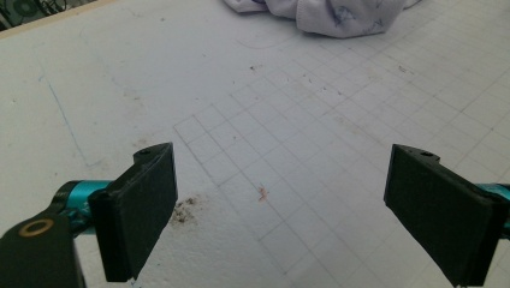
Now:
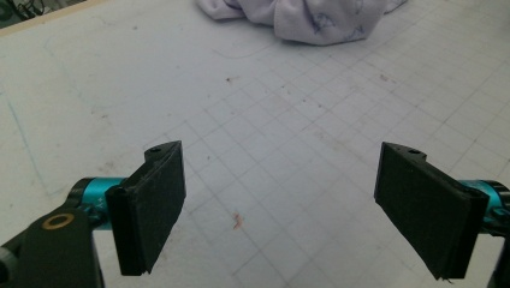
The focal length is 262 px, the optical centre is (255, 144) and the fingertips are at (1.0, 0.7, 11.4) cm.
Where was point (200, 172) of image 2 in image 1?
[226, 150]
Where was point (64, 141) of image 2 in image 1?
[100, 119]
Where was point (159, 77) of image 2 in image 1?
[186, 64]
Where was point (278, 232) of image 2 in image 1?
[301, 204]
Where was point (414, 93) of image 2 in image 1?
[432, 84]
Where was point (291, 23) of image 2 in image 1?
[313, 16]
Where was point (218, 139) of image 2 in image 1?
[243, 121]
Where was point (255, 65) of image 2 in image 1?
[278, 55]
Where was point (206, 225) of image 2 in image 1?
[233, 196]
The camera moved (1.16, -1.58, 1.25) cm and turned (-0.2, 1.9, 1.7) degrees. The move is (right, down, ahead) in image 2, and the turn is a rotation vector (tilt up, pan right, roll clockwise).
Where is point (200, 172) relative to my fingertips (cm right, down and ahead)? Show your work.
Same point in image 1: (226, 150)
Lens distortion: small
Without the rotation = (226, 150) rotated by (0.2, -1.9, -1.7) degrees = (217, 150)
Disparity in y = 150 − 172 = -22 px
Pixels from centre = 150 − 144 = 6 px
Depth = (focal length × move down − pixels from centre × move ahead) ÷ disparity = (262 × (-1.58) − 6 × 1.25) ÷ (-22) = (-413.96 − 7.5) ÷ (-22) = -421.46 ÷ (-22) = 19.2 cm
Right of the camera = (x − centre x) × depth ÷ focal length = (200 − 255) × 19.2 ÷ 262 = -4.0 cm
Down from the camera = (y − centre y) × depth ÷ focal length = (172 − 144) × 19.2 ÷ 262 = 2.1 cm
From the fingertips = (right, down, depth) − fingertips = (-4.0, 2.1, 19.2) − (1.0, 0.7, 11.4) = (-5.0, 1.4, 7.8) cm
If I closed now, would that point be between the fingertips? no
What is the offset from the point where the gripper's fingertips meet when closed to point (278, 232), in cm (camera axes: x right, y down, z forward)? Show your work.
Same point in image 1: (301, 204)
Lens distortion: small
Without the rotation = (301, 204) rotated by (0.2, -1.9, -1.7) degrees = (294, 201)
Disparity in y = 201 − 232 = -31 px
Pixels from centre = 201 − 144 = 57 px
Depth = (focal length × move down − pixels from centre × move ahead) ÷ disparity = (262 × (-1.58) − 57 × 1.25) ÷ (-31) = (-413.96 − 71.25) ÷ (-31) = -485.21 ÷ (-31) = 15.7 cm
Right of the camera = (x − centre x) × depth ÷ focal length = (278 − 255) × 15.7 ÷ 262 = 1.4 cm
Down from the camera = (y − centre y) × depth ÷ focal length = (232 − 144) × 15.7 ÷ 262 = 5.3 cm
From the fingertips = (right, down, depth) − fingertips = (1.4, 5.3, 15.7) − (1.0, 0.7, 11.4) = (0.4, 4.6, 4.3) cm
If I closed now, would that point be between the fingertips? no
